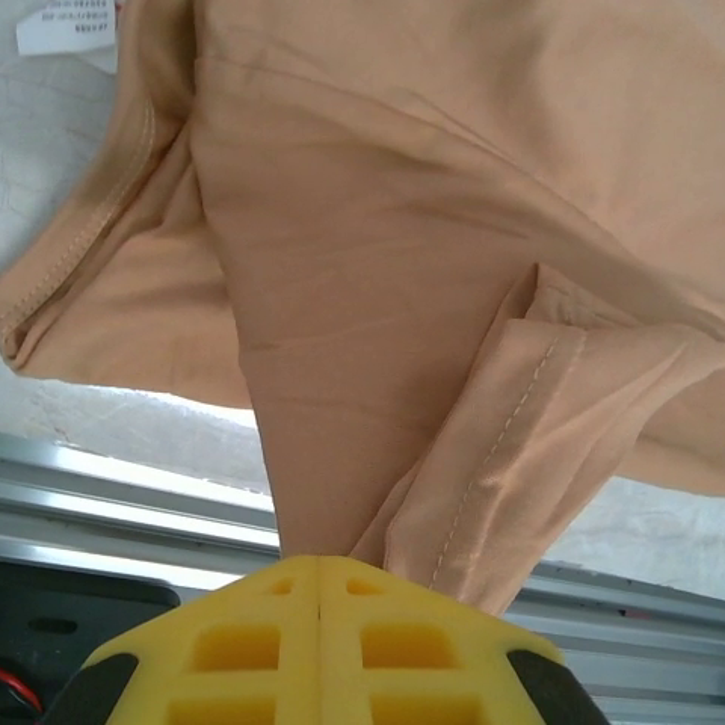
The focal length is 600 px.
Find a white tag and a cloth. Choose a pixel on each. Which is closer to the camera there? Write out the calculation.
White tag: pixel (70, 26), depth ~ 15.3 cm
Cloth: pixel (493, 234), depth ~ 19.4 cm
Comparison: 15.3 < 19.4
Answer: white tag
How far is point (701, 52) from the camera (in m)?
0.207
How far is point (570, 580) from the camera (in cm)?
29.4
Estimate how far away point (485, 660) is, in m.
0.061
